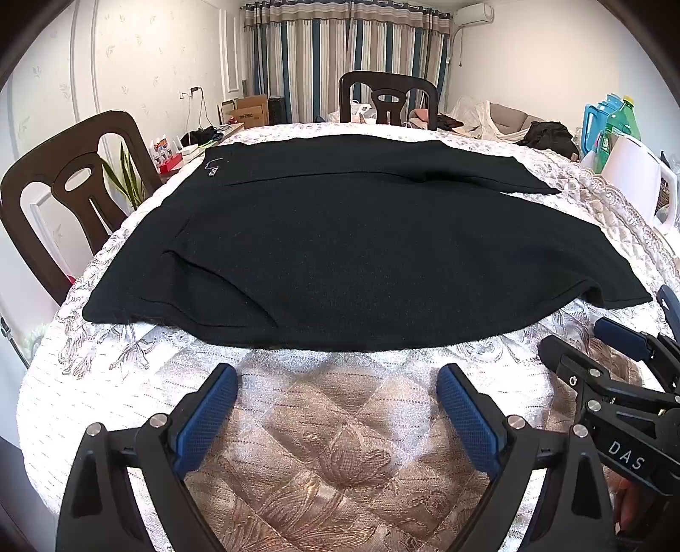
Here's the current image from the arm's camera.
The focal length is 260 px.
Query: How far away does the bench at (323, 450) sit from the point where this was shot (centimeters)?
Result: 9.1cm
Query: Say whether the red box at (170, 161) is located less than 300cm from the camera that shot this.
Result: yes
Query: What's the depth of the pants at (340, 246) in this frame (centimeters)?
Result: 16.6cm
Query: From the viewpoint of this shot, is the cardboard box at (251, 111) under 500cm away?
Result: yes
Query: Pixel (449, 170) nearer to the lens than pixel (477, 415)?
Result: no
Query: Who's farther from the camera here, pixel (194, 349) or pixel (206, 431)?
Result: pixel (194, 349)
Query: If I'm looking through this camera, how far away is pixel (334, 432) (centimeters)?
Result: 9.7cm
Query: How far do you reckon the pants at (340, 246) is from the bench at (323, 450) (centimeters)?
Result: 12.0cm
